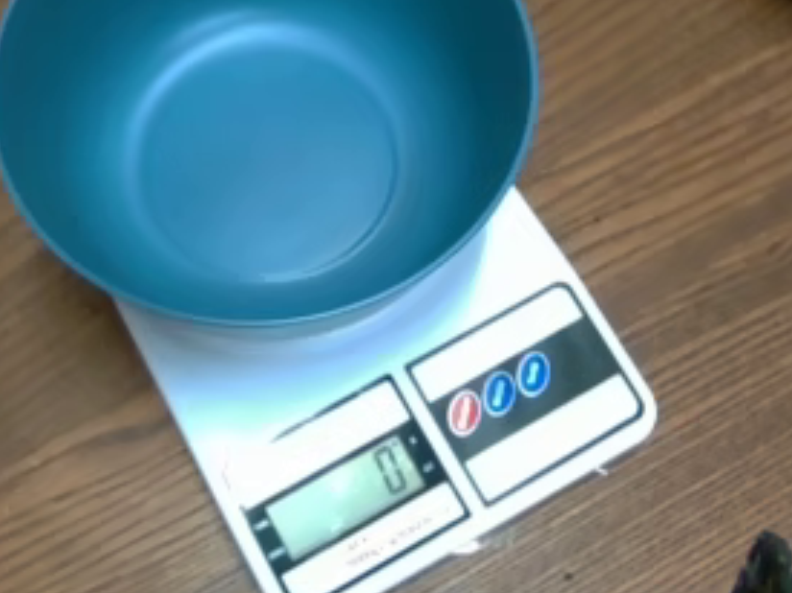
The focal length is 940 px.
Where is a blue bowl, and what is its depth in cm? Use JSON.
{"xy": [269, 70], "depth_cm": 35.5}
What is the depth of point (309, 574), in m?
0.312
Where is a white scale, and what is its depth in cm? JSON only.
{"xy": [384, 430], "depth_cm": 32.5}
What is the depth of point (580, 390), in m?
0.330
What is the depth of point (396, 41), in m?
0.342
